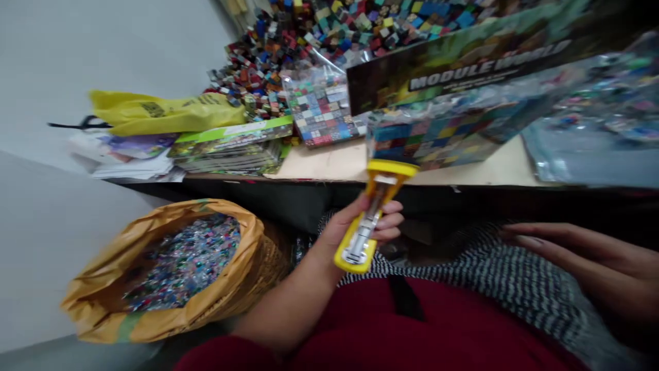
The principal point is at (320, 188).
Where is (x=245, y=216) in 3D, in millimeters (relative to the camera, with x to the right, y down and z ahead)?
(-214, 108, 469)

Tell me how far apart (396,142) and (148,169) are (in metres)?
0.58

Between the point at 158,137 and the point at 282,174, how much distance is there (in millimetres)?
405

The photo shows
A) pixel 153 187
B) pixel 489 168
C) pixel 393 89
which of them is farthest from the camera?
pixel 153 187

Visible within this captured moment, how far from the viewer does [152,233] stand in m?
0.47

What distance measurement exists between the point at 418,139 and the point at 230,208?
48.5 cm

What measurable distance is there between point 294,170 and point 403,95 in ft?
0.84

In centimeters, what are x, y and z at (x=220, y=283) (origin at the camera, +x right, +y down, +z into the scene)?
(-22.4, 28.5, 36.6)

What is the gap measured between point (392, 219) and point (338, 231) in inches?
2.61

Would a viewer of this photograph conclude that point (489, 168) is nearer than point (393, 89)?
No

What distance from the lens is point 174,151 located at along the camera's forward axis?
413 mm

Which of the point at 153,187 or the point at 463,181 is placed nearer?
the point at 463,181

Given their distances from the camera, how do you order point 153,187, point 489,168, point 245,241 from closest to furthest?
point 489,168, point 245,241, point 153,187

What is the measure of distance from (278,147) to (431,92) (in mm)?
333

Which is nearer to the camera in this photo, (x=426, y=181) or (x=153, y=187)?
(x=426, y=181)

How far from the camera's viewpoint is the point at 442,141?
0.746 ft

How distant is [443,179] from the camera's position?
0.29m

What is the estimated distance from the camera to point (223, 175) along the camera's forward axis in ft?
1.38

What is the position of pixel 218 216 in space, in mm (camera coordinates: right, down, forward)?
(-393, 147, 635)

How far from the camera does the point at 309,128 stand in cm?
36.0

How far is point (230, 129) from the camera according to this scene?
1.384ft

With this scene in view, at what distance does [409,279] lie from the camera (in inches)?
10.17

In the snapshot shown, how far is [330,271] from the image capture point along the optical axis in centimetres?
20.8
